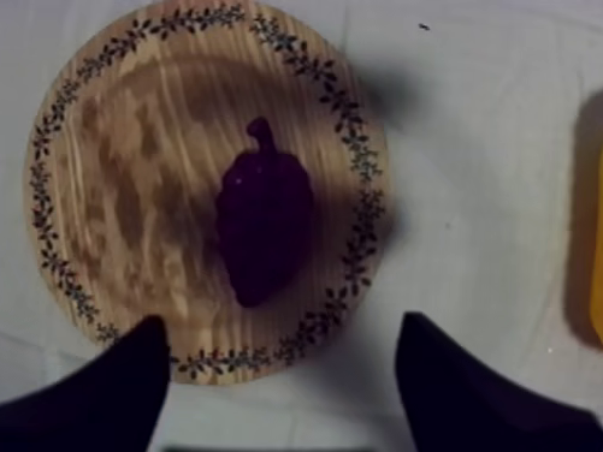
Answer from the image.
In camera coordinates, pixel (213, 428) has a depth of thirty-seven centimetres.
The distance from the camera to pixel (423, 159) is thirty-three centimetres.
In this image, the depth of pixel (460, 209) is roughly thirty-three centimetres.
From the lens, pixel (432, 57) is about thirty-two centimetres away.
